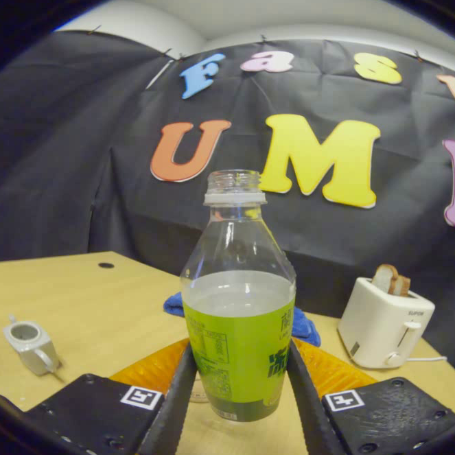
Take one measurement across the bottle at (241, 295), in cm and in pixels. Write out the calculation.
Real span ~ 5.5 cm
Endpoints: (183, 298), (294, 293)
Span in pixels = sqrt((294 - 183)**2 + (298 - 293)**2) = 111 px
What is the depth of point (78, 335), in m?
0.261
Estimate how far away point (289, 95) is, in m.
0.635
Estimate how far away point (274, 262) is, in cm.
10.5
